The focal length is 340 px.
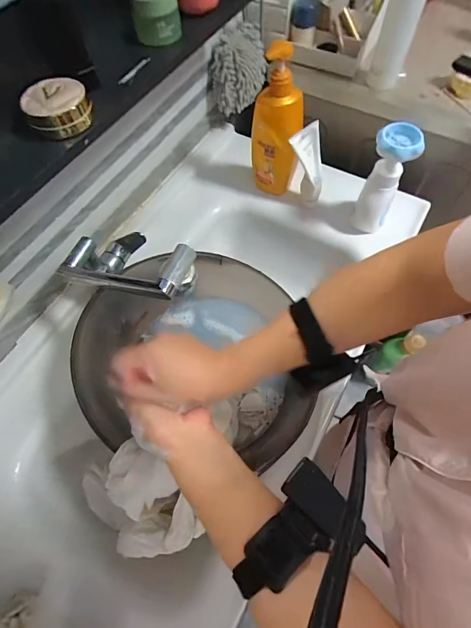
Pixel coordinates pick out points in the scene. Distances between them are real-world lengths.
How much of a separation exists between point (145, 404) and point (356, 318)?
219 millimetres

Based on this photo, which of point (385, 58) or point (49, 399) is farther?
point (385, 58)

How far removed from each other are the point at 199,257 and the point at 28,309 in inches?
11.78

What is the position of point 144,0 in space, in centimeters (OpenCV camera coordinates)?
(-11.5, -39.3, 43.3)

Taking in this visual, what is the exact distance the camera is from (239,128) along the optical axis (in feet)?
2.611

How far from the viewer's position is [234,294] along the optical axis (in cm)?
67.0

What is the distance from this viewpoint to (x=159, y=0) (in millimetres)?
437

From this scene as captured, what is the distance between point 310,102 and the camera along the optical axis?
2.404 ft

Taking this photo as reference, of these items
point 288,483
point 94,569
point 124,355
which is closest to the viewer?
point 288,483

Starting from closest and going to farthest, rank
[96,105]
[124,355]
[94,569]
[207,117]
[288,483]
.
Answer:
1. [288,483]
2. [124,355]
3. [96,105]
4. [94,569]
5. [207,117]

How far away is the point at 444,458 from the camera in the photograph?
248 mm

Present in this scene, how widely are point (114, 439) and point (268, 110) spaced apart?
560mm

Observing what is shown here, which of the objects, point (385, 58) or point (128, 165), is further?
point (385, 58)

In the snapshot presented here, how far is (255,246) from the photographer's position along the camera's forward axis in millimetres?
728

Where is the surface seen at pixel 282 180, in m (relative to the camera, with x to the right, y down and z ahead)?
(0.093, -0.268, 0.692)

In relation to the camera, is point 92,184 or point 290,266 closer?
point 92,184

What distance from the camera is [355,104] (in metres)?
0.703

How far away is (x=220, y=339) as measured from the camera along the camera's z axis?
0.652 meters

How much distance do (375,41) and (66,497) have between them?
97.4cm

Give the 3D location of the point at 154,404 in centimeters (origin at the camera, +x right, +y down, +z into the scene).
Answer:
(-8.1, 9.0, 34.0)

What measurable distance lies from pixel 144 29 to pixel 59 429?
0.610m

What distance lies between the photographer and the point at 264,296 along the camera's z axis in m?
0.658

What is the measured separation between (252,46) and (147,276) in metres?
0.503
